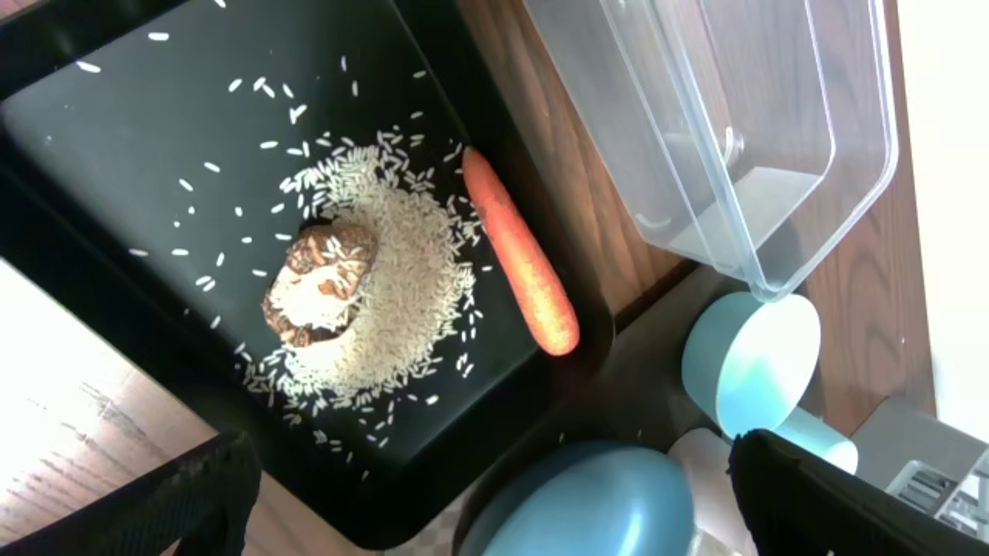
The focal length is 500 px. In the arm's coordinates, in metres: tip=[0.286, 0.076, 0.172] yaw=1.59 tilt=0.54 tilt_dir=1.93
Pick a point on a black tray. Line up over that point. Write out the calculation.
Black tray: pixel (115, 132)
Spot straight below the gripper: (326, 265)
Gap right in the picture ≈ -0.073 m
Gap up in the picture ≈ 0.057 m
Picture right, in the arm's axes = (cos(yaw), sin(yaw)) = (cos(1.59), sin(1.59)) = (-0.019, 1.000)
Picture up, in the arm's axes = (-sin(yaw), cos(yaw)) = (-1.000, -0.019)
Move = gap right × picture right + gap up × picture up = -0.073 × (-0.019, 1.000) + 0.057 × (-1.000, -0.019) = (-0.056, -0.074) m
Goal = tip + move = (0.286, 0.076) + (-0.056, -0.074) = (0.230, 0.002) m
Distance to move = √((-0.056)² + (-0.074)²) = 0.093 m
Lined up already (within 0.02 m)? 0.093 ≥ 0.02, so no
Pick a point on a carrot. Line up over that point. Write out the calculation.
Carrot: pixel (536, 288)
Spot straight below the gripper: (326, 265)
Gap right in the picture ≈ 0.113 m
Gap up in the picture ≈ -0.027 m
Picture right, in the arm's axes = (cos(yaw), sin(yaw)) = (cos(1.59), sin(1.59)) = (-0.019, 1.000)
Picture up, in the arm's axes = (-sin(yaw), cos(yaw)) = (-1.000, -0.019)
Move = gap right × picture right + gap up × picture up = 0.113 × (-0.019, 1.000) + (-0.027) × (-1.000, -0.019) = (0.025, 0.114) m
Goal = tip + move = (0.286, 0.076) + (0.025, 0.114) = (0.311, 0.190) m
Distance to move = √(0.025² + 0.114²) = 0.117 m
Lined up already (within 0.02 m)? 0.117 ≥ 0.02, so no
